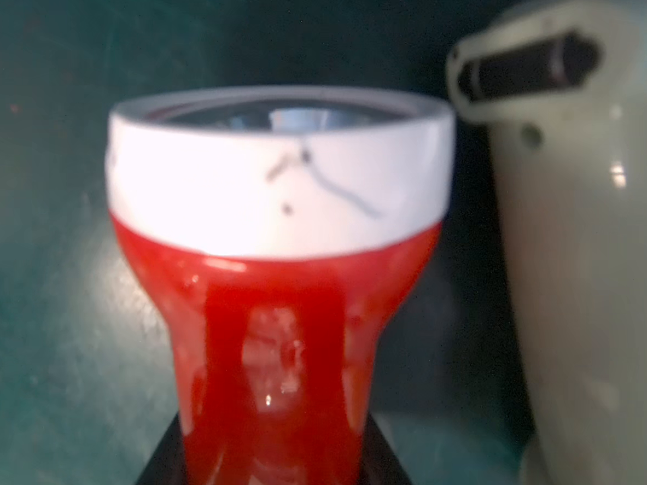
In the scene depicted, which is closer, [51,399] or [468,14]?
[468,14]

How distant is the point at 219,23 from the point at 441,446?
0.379 ft

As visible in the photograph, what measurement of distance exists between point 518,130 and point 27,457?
155 millimetres

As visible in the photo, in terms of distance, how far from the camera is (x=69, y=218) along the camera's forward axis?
82 millimetres

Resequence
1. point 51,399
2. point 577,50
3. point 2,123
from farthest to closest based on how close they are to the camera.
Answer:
1. point 51,399
2. point 2,123
3. point 577,50

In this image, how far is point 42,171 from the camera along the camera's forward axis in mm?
78

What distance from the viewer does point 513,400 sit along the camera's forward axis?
0.108 m

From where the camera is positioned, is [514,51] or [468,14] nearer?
[514,51]

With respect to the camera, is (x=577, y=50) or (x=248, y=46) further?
(x=248, y=46)

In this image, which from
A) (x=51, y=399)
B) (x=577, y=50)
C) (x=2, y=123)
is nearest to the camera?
(x=577, y=50)

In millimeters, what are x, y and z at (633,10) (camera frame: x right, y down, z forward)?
(35, -25, 49)

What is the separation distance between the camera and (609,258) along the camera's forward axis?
0.062 m

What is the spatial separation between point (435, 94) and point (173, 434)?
3.30 inches

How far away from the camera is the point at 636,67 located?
0.166 ft

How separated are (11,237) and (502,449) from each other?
0.465 feet

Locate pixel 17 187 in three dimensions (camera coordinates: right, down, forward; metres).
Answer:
(-0.076, -0.013, 0.079)

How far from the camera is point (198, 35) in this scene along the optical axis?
0.073m

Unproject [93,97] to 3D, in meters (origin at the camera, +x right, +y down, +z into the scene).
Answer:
(-0.052, -0.031, 0.074)

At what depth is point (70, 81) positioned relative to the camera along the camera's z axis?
7.3 centimetres

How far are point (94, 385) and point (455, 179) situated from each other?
0.358ft

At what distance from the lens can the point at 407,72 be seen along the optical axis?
8.0 centimetres

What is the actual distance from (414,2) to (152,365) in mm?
103

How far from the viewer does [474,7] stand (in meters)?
0.077
